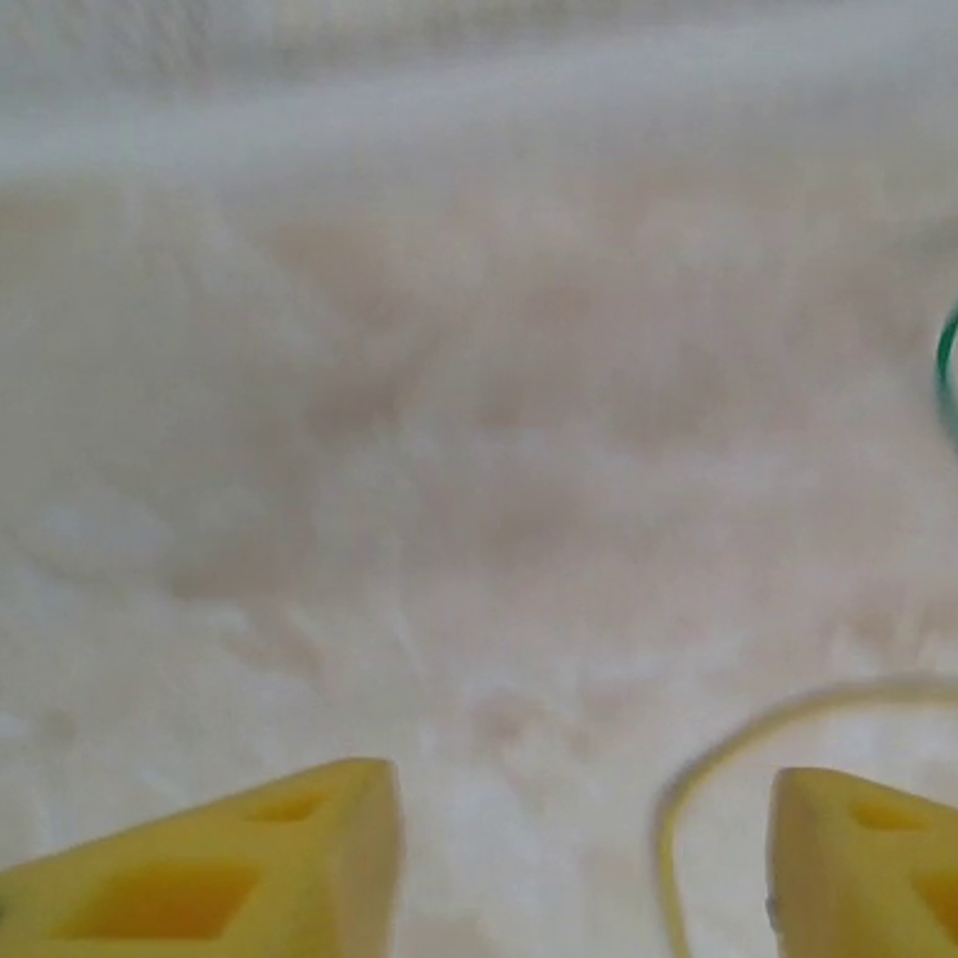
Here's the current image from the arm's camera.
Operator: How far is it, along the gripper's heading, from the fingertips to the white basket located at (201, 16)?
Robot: 9.4 inches ahead.
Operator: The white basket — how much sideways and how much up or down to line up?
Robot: The offset is 4.4 inches to the left and 2.5 inches up.
